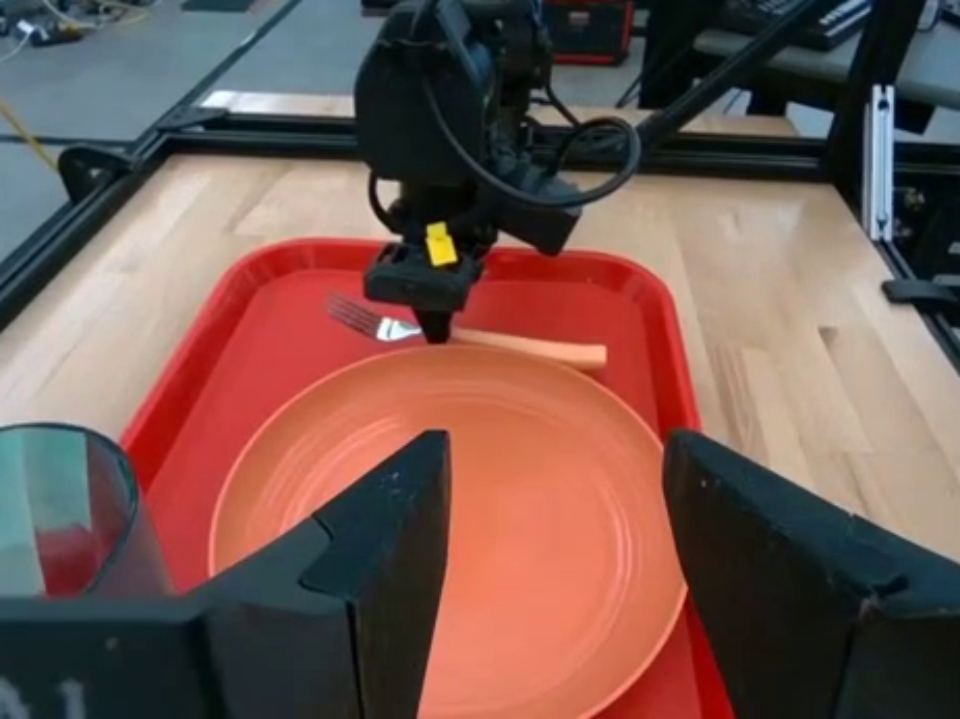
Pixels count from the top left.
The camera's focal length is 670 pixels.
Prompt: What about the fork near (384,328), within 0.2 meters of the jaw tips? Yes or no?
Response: no

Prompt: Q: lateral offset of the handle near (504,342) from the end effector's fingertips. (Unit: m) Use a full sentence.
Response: Seen from the wrist camera, the handle near (504,342) is offset from the fingertips by 0.008 meters to the left.

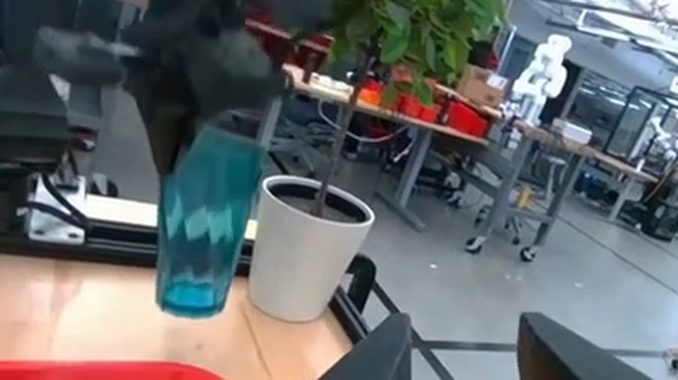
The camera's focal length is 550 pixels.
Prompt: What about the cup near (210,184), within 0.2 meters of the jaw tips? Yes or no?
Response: no

